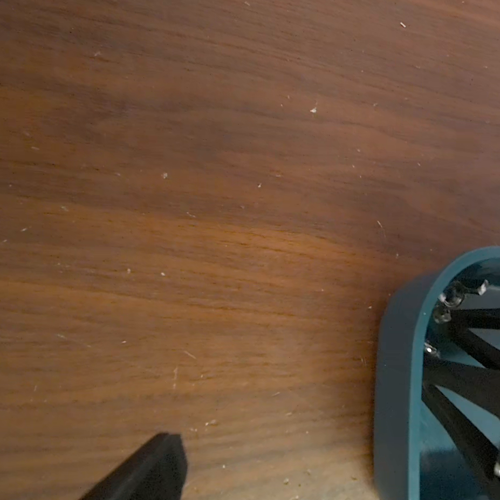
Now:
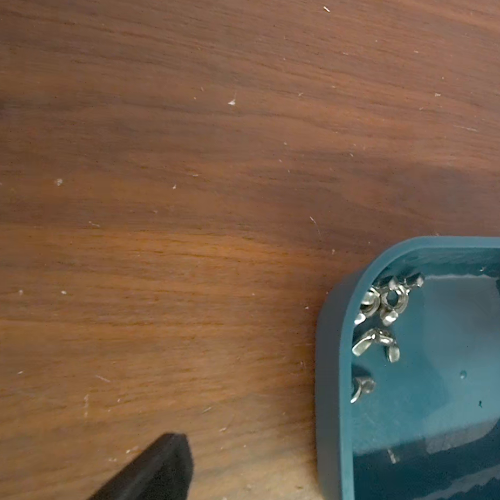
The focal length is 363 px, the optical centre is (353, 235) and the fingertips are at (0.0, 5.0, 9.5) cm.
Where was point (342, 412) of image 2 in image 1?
[412, 407]
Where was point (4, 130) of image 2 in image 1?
[124, 127]
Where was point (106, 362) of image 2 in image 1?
[193, 340]
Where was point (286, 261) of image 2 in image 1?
[353, 262]
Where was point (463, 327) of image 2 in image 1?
out of view
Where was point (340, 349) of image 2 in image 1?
[415, 348]
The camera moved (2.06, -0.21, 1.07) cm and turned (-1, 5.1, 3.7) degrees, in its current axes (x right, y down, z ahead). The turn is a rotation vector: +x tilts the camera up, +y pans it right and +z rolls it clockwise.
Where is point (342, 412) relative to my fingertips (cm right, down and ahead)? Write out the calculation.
In image 1: (412, 407)
Lens distortion: small
With the camera's turn undone = (412, 407) rotated by (1, -5.1, -3.7) degrees = (389, 394)
Disparity in x = 389 − 342 = 47 px
Pixels from centre = 389 − 353 = 36 px
Depth = (focal length × move right − pixels from centre × move ahead) / disparity = (363 × 2.06 − 36 × 1.07) / 47 = (747.78 − 38.52) / 47 = 709.26 / 47 = 15.1 cm
Right of the camera ≈ -0.4 cm
Down from the camera ≈ 6.8 cm
Offset = (right, down, depth) − fingertips = (-0.4, 6.8, 15.1) − (0.0, 5.0, 9.5) = (-0.4, 1.8, 5.6) cm
Would closing now pinch that exact spot? no
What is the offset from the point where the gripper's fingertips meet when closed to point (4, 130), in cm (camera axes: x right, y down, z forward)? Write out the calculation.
In image 1: (124, 127)
Lens distortion: small
With the camera's turn undone = (124, 127) rotated by (1, -5.1, -3.7) degrees = (67, 130)
Disparity in x = 67 − 4 = 63 px
Pixels from centre = 67 − 353 = -286 px
Depth = (focal length × move right − pixels from centre × move ahead) / disparity = (363 × 2.06 − (-286) × 1.07) / 63 = (747.78 − (-306.02)) / 63 = 1053.8 / 63 = 16.7 cm
Right of the camera ≈ -16.1 cm
Down from the camera ≈ -4.6 cm
Offset = (right, down, depth) − fingertips = (-16.1, -4.6, 16.7) − (0.0, 5.0, 9.5) = (-16.1, -9.6, 7.2) cm
Would closing now pinch that exact spot? no
